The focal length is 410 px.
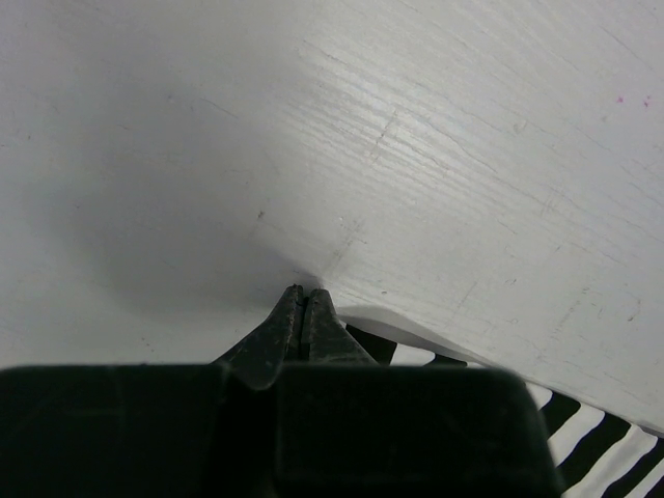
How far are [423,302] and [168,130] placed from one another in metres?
0.109

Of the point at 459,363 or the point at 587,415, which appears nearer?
the point at 459,363

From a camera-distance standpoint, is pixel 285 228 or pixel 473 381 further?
pixel 285 228

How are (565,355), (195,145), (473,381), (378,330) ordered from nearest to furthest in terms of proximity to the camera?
1. (473,381)
2. (195,145)
3. (378,330)
4. (565,355)

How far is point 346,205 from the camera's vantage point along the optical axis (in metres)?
0.139

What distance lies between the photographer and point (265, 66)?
11.9cm

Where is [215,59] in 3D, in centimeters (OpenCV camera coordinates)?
(-3.1, -5.5, 11.6)

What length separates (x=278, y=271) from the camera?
5.70 inches

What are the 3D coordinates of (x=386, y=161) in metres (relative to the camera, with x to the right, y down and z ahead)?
(0.021, -0.030, 0.135)

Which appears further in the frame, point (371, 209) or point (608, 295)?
point (608, 295)

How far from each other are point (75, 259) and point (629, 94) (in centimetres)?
19.5

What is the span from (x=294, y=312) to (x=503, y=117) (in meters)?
0.095

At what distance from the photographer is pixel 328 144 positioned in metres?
0.130

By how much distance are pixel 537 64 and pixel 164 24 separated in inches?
4.52

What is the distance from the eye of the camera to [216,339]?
15.2cm

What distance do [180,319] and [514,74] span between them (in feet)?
0.461

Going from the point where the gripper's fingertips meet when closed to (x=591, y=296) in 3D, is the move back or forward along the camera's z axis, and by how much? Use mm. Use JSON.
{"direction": "forward", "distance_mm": 23}

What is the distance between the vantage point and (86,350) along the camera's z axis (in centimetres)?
14.5

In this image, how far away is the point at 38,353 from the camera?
0.143m

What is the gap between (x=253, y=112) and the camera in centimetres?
12.3

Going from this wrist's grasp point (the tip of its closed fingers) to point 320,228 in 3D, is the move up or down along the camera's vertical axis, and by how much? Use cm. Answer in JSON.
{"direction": "up", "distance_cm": 2.5}

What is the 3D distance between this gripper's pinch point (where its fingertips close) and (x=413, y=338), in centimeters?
4.8

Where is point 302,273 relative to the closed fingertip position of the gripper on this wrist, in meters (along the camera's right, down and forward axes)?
(-0.002, -0.009, -0.003)

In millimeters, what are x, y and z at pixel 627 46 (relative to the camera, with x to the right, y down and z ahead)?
(100, -68, 132)

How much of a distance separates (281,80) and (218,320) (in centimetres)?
8.5

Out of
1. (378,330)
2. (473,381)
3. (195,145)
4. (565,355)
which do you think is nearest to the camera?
(473,381)

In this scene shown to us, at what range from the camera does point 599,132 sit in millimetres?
143
